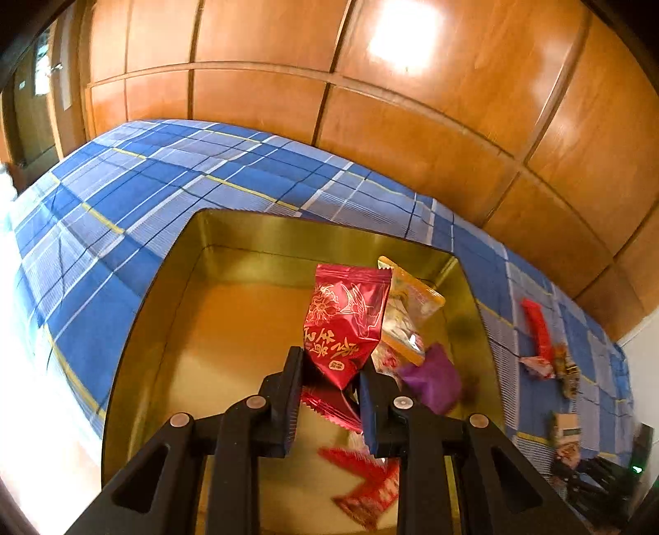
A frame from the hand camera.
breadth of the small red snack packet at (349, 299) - 0.03 metres.
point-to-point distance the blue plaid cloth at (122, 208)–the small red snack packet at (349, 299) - 0.35 metres.
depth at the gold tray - 0.21 metres.
